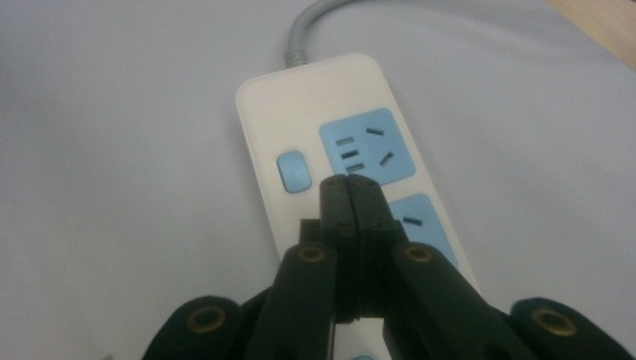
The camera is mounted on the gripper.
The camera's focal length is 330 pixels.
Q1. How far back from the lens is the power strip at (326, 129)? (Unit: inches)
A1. Depth: 5.7 inches.

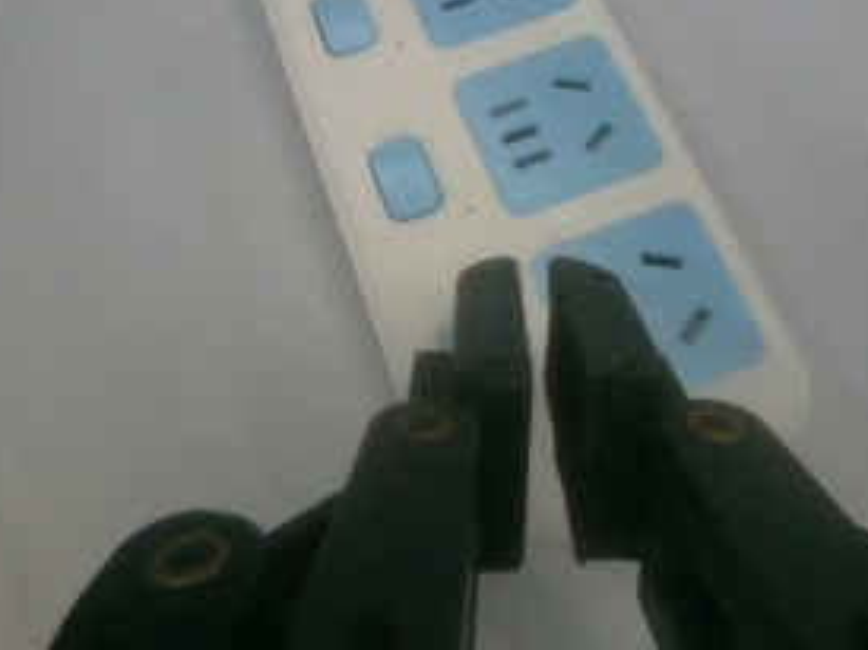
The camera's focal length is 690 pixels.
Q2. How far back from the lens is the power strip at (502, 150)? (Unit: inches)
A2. Depth: 5.5 inches.

